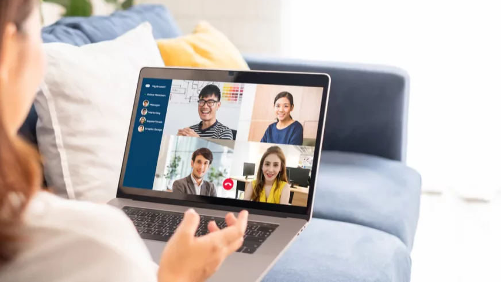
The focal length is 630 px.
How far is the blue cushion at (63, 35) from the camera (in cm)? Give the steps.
Edge pixels: (41, 36), (90, 41)
Actual span ≈ 11.5 cm
Span in pixels = sqrt((90 - 41)^2 + (41 - 36)^2) = 49 px
Distance = focal length * actual span / span in pixels = 630 * 11.5 / 49 = 147.9 cm
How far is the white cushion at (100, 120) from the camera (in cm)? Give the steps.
Edge pixels: (136, 26), (106, 203)
Actual span ≈ 32.9 cm
Span in pixels = sqrt((136 - 106)^2 + (203 - 26)^2) = 180 px
Distance = focal length * actual span / span in pixels = 630 * 32.9 / 180 = 115.2 cm
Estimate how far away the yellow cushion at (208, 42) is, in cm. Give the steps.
Edge pixels: (157, 47), (238, 50)
Actual span ≈ 23.0 cm
Span in pixels = sqrt((238 - 157)^2 + (50 - 47)^2) = 81 px
Distance = focal length * actual span / span in pixels = 630 * 23.0 / 81 = 178.9 cm
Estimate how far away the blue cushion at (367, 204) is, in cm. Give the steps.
Edge pixels: (316, 187), (419, 209)
Actual span ≈ 27.5 cm
Span in pixels = sqrt((419 - 316)^2 + (209 - 187)^2) = 105 px
Distance = focal length * actual span / span in pixels = 630 * 27.5 / 105 = 165.0 cm
